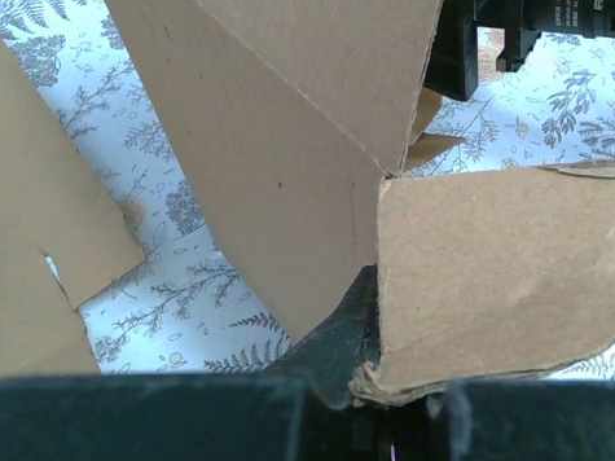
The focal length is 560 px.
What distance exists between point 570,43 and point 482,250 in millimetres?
509

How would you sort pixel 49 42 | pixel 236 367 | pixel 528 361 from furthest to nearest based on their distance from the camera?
pixel 49 42
pixel 236 367
pixel 528 361

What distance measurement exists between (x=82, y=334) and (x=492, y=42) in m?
0.418

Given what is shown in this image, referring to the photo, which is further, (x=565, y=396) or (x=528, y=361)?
(x=528, y=361)

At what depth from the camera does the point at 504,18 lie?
0.305 meters

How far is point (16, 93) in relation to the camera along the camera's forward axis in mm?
479

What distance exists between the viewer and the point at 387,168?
0.352ft

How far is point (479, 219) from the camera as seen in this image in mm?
87

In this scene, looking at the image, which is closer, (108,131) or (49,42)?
(108,131)

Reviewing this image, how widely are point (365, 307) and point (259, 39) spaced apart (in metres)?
0.066

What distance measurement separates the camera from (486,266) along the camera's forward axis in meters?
0.084

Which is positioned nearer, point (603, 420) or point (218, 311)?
point (603, 420)

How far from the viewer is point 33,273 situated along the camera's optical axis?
0.412m

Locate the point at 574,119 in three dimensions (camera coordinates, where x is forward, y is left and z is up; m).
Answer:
(0.461, -0.237, 0.099)

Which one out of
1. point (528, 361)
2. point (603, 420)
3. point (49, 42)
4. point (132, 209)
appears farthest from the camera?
point (49, 42)

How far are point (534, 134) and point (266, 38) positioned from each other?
1.272 feet

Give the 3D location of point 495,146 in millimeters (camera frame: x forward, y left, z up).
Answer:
(450, -158, 70)

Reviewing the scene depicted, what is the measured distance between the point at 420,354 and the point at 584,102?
47.0cm

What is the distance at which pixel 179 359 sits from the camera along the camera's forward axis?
0.383m

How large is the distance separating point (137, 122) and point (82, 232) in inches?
4.05

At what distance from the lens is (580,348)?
0.073 metres

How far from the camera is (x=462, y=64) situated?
0.313m

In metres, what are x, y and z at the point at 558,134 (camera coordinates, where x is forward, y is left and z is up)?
(0.454, -0.219, 0.084)
